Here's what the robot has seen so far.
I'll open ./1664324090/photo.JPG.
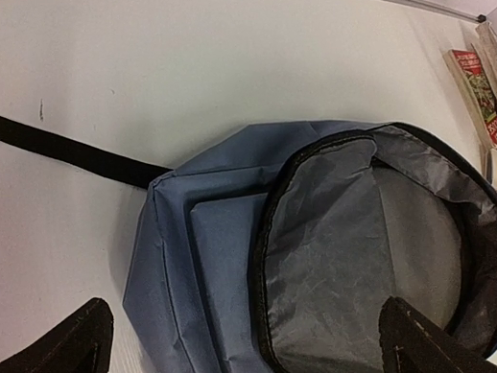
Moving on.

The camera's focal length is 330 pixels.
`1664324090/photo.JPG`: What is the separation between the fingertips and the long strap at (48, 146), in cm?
28.9
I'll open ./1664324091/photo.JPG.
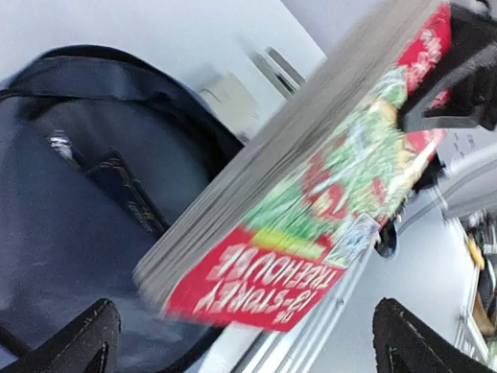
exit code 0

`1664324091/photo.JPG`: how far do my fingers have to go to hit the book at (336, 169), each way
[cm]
4.0 right, then 1.4 up, then 7.2 forward
